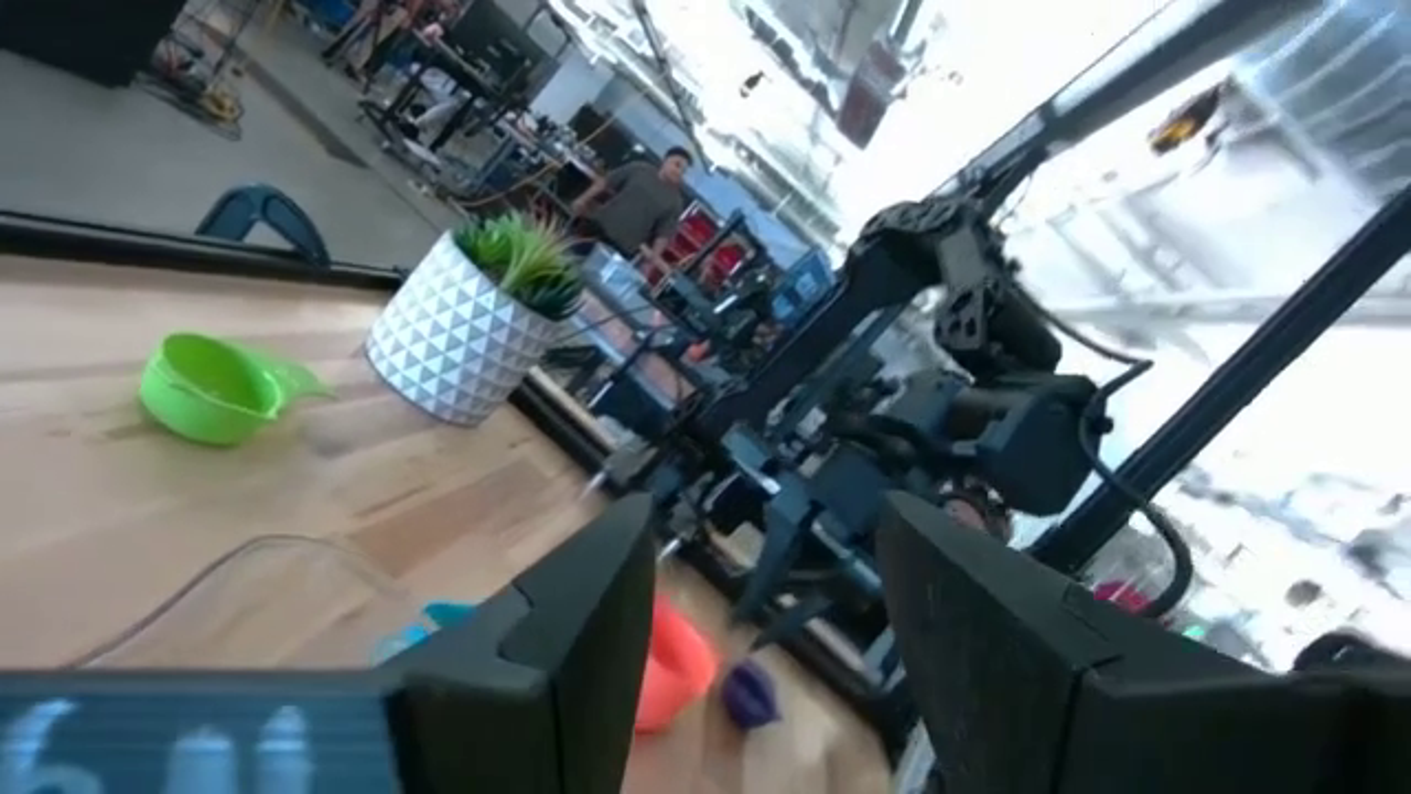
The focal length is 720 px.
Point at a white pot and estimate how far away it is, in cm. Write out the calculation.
Location: (457, 342)
Edge pixels: (398, 291), (513, 387)
Apparent size = √((513 - 398)² + (387 - 291)²) = 150 px
Real size ≈ 12.7 cm
Distance from the camera = focal length · real size / apparent size = 720 · 12.7 / 150 = 61.0 cm
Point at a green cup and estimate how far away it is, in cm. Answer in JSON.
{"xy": [223, 378], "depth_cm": 41.3}
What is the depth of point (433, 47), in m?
5.01
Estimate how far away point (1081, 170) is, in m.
3.64
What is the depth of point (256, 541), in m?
0.36
